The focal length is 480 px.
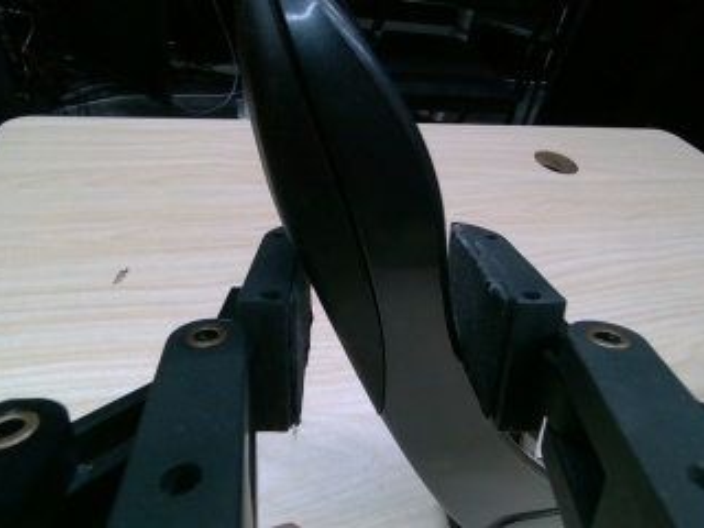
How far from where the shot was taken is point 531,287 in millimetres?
83

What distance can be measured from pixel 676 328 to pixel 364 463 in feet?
0.895

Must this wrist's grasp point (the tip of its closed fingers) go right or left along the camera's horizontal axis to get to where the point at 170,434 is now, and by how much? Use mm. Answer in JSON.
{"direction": "left", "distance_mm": 30}

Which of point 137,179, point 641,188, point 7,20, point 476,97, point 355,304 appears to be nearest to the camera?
point 355,304

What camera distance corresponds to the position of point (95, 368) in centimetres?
26.0

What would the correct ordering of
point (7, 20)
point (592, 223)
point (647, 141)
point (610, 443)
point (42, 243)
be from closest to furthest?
1. point (610, 443)
2. point (42, 243)
3. point (592, 223)
4. point (647, 141)
5. point (7, 20)

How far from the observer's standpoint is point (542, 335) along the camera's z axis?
0.080 meters

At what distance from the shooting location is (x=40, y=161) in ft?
1.266

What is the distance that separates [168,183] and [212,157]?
0.056 meters

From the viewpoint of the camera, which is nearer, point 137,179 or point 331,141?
point 331,141

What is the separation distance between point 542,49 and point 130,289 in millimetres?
1462

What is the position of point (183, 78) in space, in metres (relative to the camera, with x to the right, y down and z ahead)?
(-0.672, -0.742, 1.891)

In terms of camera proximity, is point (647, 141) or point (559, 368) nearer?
point (559, 368)

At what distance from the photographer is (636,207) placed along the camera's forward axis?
19.16 inches

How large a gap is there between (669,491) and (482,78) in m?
1.404

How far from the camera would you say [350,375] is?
28.3 cm

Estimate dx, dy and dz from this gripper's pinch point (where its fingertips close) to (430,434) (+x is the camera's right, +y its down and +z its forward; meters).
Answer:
(0.011, 0.034, 0.004)

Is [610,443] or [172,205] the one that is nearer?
[610,443]

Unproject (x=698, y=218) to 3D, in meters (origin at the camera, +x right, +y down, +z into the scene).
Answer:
(0.358, -0.047, 0.493)

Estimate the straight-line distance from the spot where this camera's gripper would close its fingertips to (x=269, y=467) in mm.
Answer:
161

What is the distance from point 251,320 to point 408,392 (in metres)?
0.042

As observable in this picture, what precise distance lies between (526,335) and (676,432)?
0.027m

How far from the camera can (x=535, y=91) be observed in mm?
1474

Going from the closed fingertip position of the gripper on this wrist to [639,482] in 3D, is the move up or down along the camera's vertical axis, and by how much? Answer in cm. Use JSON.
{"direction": "down", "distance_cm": 1.6}

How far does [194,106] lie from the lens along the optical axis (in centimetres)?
177.3

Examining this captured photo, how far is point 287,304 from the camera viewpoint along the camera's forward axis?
3.03 inches

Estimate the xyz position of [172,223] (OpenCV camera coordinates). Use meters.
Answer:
(-0.135, -0.031, 0.356)
